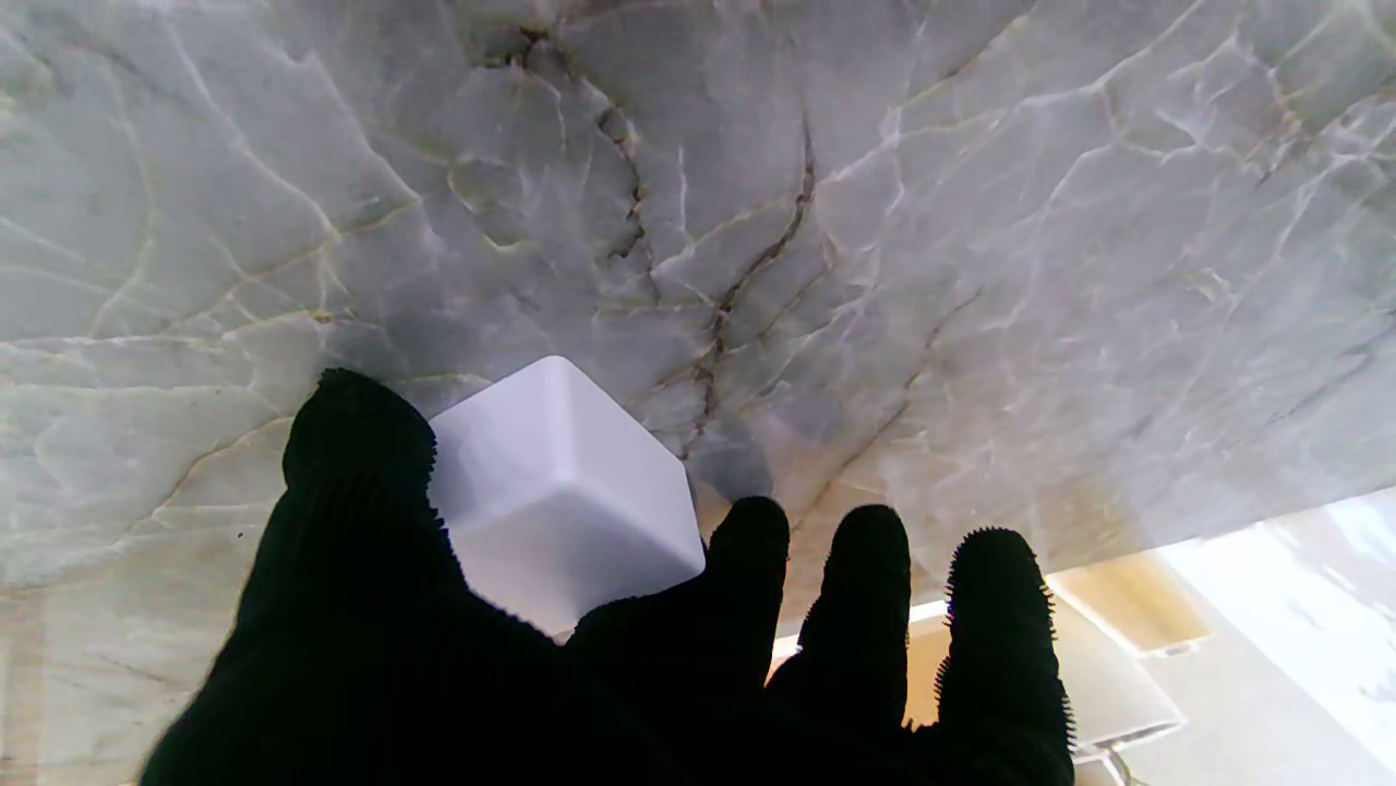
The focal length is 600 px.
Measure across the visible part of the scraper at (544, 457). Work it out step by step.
Real size ≈ 5.0 cm
Opposite edges: (505, 376), (613, 599)
Size in the image = √((613 − 505)² + (599 − 376)²) = 248 px
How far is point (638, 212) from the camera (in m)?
0.099
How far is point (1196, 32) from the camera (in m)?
0.094
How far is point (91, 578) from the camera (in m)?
0.146
